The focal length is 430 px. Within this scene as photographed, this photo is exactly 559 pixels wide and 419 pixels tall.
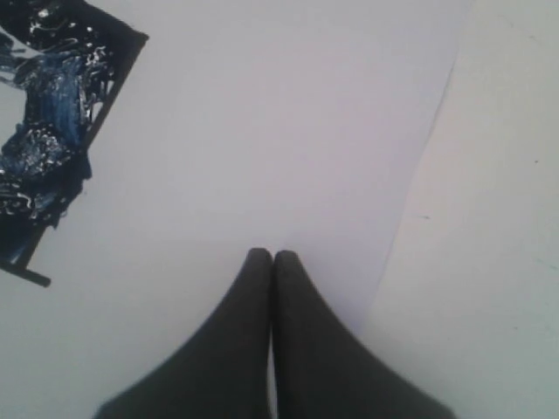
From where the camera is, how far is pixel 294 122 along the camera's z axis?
142 millimetres

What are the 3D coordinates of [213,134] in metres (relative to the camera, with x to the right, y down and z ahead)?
(-0.021, -0.018, 0.139)

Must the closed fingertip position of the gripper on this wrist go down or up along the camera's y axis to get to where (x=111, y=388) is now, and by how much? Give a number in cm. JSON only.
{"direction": "down", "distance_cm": 2.2}

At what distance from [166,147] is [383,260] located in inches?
3.02

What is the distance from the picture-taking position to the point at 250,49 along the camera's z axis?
14.8 cm

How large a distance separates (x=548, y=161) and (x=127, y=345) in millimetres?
144

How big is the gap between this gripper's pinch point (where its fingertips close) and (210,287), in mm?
21

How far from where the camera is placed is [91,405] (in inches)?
4.64

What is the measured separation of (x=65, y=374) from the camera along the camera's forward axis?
119 millimetres

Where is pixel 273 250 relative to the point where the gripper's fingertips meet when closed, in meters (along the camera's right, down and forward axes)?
(-0.001, -0.014, 0.011)

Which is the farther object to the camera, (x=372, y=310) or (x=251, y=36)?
(x=251, y=36)

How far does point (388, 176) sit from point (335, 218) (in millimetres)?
22

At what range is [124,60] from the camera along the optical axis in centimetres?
14.4

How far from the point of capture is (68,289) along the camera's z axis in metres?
0.125

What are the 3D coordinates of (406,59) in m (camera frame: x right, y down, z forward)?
(0.044, -0.046, 0.150)

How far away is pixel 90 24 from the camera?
0.481ft

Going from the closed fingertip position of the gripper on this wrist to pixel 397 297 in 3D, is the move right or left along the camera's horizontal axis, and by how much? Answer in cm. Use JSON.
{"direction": "right", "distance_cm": 3.6}

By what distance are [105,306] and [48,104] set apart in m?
0.067

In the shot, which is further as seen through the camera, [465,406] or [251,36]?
[251,36]

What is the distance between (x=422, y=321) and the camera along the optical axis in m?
0.129

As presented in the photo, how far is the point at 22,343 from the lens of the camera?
0.396 feet

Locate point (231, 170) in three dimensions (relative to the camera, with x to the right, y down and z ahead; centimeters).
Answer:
(-1.5, -0.7, 13.7)

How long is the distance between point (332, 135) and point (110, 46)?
8.0cm
